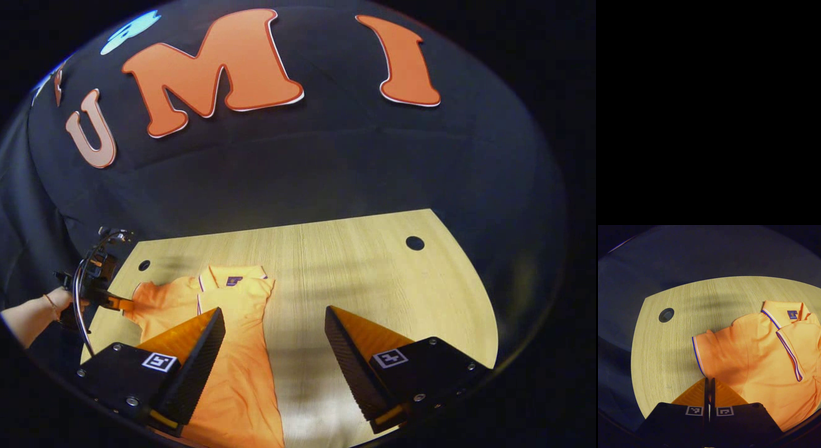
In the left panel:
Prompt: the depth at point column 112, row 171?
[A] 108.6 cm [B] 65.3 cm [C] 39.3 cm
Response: C

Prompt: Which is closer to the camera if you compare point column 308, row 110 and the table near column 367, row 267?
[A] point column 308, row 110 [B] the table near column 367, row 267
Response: A

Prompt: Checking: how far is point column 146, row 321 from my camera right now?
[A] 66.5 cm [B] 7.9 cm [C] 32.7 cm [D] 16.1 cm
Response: C

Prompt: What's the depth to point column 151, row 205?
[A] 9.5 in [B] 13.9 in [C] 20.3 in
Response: C

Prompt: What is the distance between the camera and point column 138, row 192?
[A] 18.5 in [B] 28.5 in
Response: A

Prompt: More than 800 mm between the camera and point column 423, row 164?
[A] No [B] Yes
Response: A

